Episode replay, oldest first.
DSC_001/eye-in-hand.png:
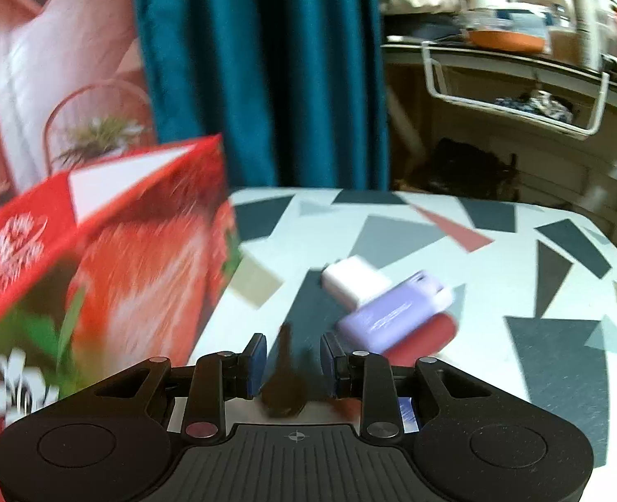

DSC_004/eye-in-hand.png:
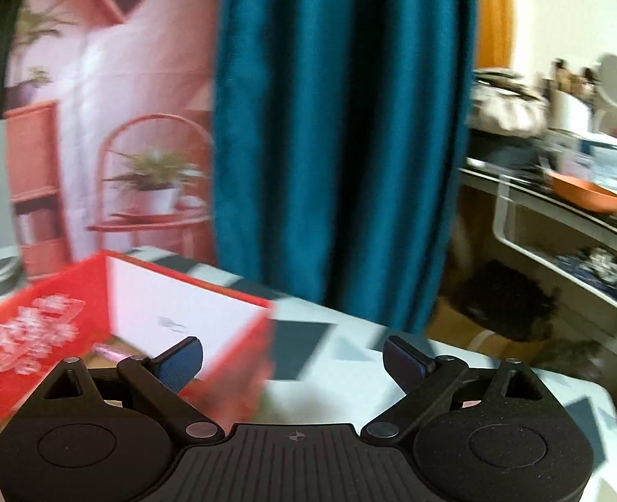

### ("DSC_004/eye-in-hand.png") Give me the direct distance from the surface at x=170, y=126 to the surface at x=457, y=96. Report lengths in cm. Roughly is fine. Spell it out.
Eighty-four centimetres.

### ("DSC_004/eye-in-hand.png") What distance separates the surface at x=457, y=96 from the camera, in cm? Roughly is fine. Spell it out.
Forty-eight centimetres.

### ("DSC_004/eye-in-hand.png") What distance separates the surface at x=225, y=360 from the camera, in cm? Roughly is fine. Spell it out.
Nineteen centimetres.

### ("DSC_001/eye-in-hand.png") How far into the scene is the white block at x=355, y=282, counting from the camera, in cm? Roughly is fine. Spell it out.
Twenty-four centimetres.

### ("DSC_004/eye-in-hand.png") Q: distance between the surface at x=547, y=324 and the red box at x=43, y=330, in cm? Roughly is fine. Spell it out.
One hundred nine centimetres.

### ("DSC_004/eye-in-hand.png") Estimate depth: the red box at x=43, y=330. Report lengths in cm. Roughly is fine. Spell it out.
Twenty-three centimetres.

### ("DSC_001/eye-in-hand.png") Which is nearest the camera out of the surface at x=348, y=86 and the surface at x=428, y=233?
The surface at x=428, y=233.

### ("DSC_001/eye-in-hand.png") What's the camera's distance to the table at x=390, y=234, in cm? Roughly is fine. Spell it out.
Thirty-five centimetres.

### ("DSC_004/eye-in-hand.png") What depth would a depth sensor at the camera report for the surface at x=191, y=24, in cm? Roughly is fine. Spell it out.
Seventy-seven centimetres.

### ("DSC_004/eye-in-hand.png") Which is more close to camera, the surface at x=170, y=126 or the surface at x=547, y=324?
The surface at x=547, y=324.

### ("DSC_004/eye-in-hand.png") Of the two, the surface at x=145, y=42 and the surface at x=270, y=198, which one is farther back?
The surface at x=145, y=42.

